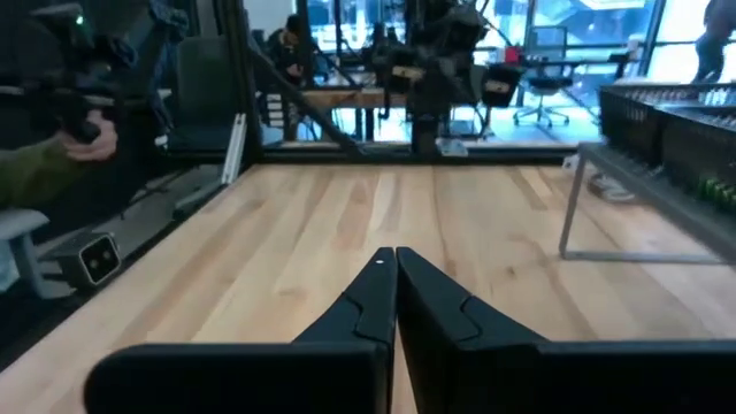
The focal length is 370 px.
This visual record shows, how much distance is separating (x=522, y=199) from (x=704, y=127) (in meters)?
0.372

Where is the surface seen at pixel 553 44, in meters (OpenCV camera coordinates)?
(1.871, -1.610, 3.719)

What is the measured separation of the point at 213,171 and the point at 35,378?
1.769ft

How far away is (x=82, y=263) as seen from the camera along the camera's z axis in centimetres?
39.4

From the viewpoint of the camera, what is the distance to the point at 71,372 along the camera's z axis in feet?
1.038

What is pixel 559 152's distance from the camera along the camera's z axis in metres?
0.750

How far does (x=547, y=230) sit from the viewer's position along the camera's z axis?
0.506 metres

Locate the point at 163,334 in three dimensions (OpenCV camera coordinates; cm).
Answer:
(-19.2, 12.2, 35.3)

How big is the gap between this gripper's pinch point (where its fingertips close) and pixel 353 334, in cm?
5.0

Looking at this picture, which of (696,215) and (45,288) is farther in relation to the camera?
(45,288)

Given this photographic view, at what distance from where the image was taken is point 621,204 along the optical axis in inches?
22.18

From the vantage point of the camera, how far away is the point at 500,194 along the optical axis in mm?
617

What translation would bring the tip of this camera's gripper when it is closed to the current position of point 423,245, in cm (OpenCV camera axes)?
(6.3, 3.3, 37.3)

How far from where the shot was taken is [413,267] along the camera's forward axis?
0.090 m

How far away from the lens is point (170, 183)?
2.476 ft

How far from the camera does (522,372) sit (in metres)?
0.036

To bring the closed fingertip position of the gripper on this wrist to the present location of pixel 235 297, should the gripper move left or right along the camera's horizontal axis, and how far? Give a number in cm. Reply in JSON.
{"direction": "left", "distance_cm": 15.1}

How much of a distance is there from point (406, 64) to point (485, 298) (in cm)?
31.0

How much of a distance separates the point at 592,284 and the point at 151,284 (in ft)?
1.612

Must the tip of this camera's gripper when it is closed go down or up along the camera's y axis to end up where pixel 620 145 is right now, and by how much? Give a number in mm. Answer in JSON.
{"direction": "up", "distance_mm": 73}

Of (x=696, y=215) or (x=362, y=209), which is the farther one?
(x=362, y=209)

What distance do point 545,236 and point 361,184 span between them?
12.62 inches

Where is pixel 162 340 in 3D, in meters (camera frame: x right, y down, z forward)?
(-0.189, 0.126, 0.345)

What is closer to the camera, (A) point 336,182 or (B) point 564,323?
(B) point 564,323

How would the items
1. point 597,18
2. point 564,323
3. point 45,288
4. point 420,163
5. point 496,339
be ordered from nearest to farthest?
point 496,339 < point 564,323 < point 45,288 < point 420,163 < point 597,18

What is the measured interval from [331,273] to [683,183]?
32.8 centimetres

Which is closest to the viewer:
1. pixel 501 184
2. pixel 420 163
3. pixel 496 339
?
pixel 496 339
